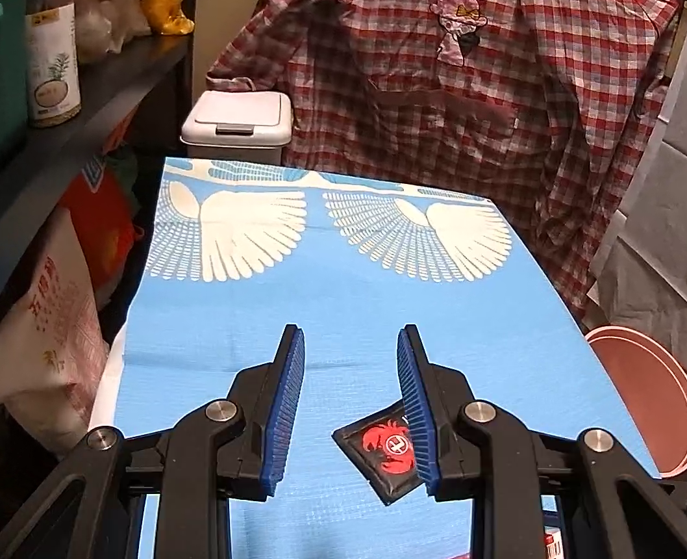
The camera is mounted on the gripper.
Estimate how far the pink trash basin near (644, 400) lies from the black sachet near (384, 452) in the physical scene. Answer in a sentence.
Measured in 3D, the distance from the black sachet near (384, 452) to the pink trash basin near (644, 400) is 50.4 centimeters.
is the white pedal bin near (235, 124) further away than 80 centimeters from cam
Write 1 for yes and 0 for no.
0
Estimate how far from the lens the point at (489, 218) is. Answer in a sentence.
Measured from the camera, the point at (489, 218) is 56.9 centimeters away.
Are the camera and the pink trash basin near (644, 400) more than 20 centimeters apart? Write 1 for yes and 0 for no.
1
